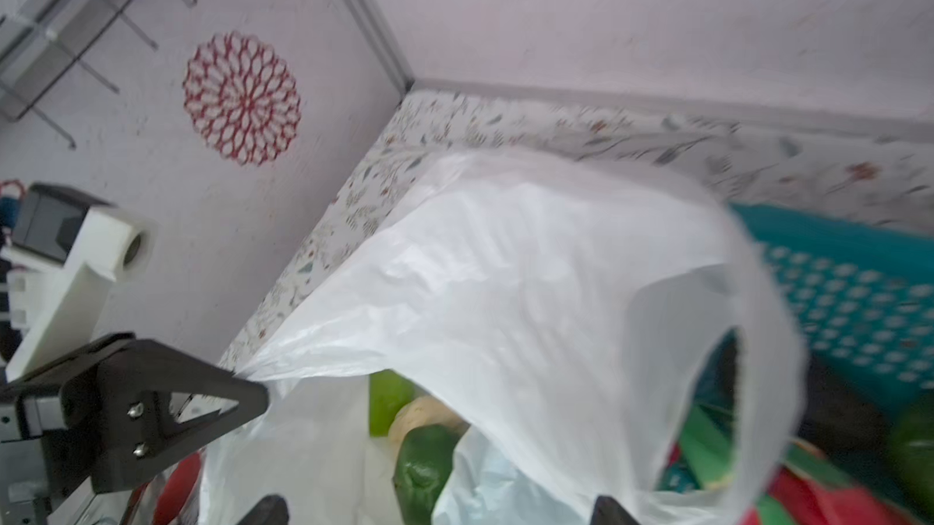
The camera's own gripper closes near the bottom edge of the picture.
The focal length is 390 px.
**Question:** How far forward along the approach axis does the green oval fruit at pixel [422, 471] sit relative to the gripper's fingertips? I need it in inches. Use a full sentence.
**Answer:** The remaining forward travel before the fingers are even with the green oval fruit at pixel [422, 471] is 5.4 inches.

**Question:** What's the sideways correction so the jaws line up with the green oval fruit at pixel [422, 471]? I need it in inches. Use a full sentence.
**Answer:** Centering the tool tip on the green oval fruit at pixel [422, 471] calls for a sideways translation of 0.4 inches left.

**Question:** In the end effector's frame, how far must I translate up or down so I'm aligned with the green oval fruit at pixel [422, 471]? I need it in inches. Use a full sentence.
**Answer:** For the arm to point straight at the green oval fruit at pixel [422, 471], its up/down shift in the gripper's frame is 5.7 inches down.

